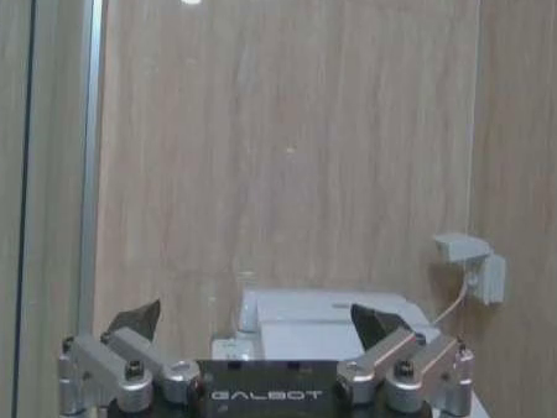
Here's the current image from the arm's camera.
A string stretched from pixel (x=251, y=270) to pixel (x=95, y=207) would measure 410 mm.
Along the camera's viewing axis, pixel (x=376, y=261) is 1141 mm out.
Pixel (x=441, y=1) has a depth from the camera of 1206 mm.
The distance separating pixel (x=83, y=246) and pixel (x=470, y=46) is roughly 1151 mm.
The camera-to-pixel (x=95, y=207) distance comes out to 942 mm.
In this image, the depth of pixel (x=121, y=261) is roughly 970 mm.
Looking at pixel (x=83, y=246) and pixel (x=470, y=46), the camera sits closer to pixel (x=83, y=246).
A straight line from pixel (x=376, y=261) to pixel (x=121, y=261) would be 677 mm long.
